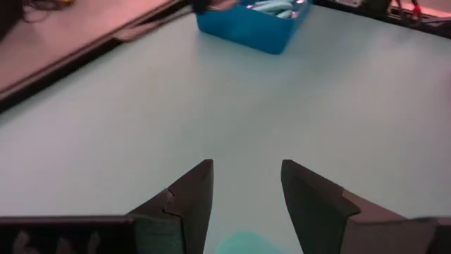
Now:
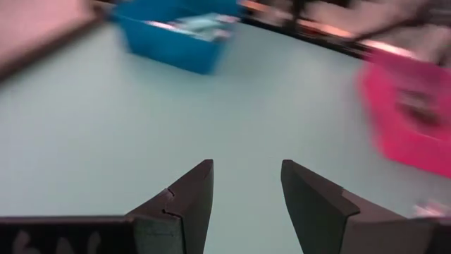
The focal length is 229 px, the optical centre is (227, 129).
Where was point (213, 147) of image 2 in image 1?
[281, 124]
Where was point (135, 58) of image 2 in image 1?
[209, 39]
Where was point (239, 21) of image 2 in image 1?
[313, 3]
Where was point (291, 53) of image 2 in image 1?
[371, 36]
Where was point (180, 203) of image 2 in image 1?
on the gripper
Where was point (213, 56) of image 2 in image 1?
[286, 35]
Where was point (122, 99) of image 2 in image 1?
[196, 74]
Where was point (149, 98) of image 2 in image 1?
[220, 74]
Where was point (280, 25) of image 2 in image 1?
[358, 5]
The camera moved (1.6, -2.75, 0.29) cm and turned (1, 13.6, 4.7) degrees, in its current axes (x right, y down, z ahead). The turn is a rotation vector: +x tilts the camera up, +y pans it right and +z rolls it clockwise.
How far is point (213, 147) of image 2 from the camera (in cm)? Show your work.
Same point in image 1: (281, 124)
Lens distortion: small
Without the rotation = (281, 124) rotated by (-1, -13.6, -4.7) degrees = (225, 126)
Disparity in y = 126 - 147 = -21 px
Pixels from centre = 126 - 129 = -3 px
Depth = (focal length * move down - pixels from centre * move ahead) / disparity = (229 * (-2.75) - (-3) * 0.29) / (-21) = (-629.75 - (-0.87)) / (-21) = -628.88 / (-21) = 29.9 cm
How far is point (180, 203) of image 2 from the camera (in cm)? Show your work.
Same point in image 1: it moves with the camera, so can't triangulate
Depth by eye ~ 6.4 cm
